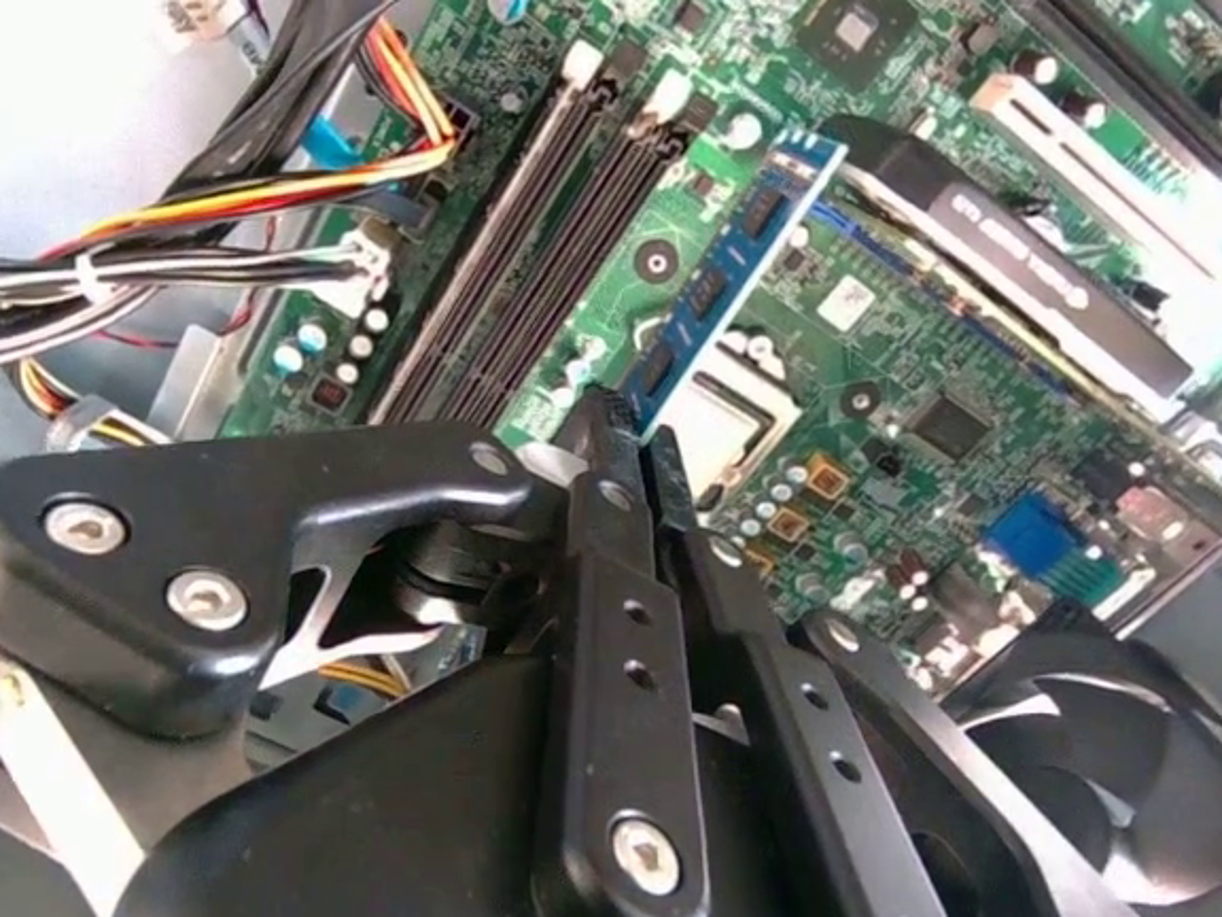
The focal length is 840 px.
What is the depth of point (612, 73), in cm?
19.0
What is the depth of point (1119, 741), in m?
0.20
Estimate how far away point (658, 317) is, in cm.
23.3
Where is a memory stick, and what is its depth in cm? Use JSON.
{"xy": [737, 264], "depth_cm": 15.0}
